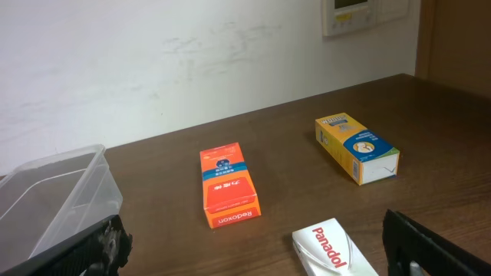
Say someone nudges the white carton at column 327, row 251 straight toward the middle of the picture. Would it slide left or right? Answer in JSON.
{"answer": "left"}
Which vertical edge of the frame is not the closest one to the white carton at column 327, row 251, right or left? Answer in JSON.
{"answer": "left"}
